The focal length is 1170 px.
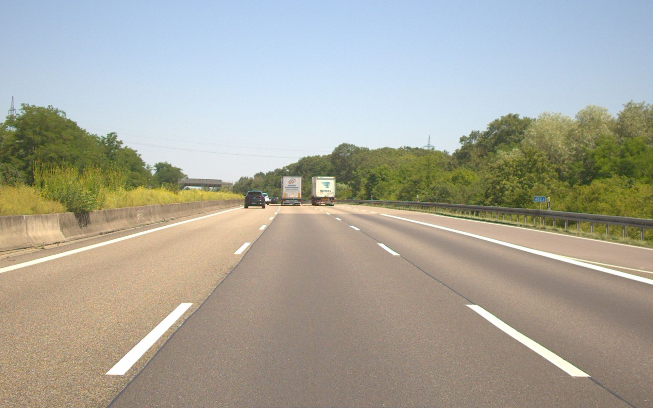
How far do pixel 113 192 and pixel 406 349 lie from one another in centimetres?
3101

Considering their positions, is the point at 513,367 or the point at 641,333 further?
the point at 641,333

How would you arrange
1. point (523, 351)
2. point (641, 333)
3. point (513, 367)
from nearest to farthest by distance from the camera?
point (513, 367), point (523, 351), point (641, 333)

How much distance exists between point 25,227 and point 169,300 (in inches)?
567

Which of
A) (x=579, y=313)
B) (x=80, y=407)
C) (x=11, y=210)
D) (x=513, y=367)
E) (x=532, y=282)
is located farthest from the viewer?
(x=11, y=210)

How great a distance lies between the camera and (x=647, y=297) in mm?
17098

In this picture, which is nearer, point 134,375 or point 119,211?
point 134,375

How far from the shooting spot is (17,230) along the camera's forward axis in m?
28.5

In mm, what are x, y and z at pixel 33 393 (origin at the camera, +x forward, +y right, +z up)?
(8538, -2130, -1407)

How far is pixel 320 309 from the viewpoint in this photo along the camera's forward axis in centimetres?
1470

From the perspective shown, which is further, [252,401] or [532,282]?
[532,282]

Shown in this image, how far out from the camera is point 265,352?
10794 mm

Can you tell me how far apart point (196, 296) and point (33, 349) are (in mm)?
5617

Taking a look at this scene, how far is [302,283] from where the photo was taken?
1884 cm

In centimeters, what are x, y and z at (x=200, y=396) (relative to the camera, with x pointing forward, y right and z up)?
(855, -91, -143)

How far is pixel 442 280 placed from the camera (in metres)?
19.7

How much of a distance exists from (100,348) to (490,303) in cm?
645

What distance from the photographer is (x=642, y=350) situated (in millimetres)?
11127

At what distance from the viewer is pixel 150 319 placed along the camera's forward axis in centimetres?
1355

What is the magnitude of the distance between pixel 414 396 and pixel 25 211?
22.7 meters

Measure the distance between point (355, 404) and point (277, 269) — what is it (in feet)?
45.6

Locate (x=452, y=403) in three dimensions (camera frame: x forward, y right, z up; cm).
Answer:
(840, 92, -146)

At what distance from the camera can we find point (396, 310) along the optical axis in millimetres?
14642
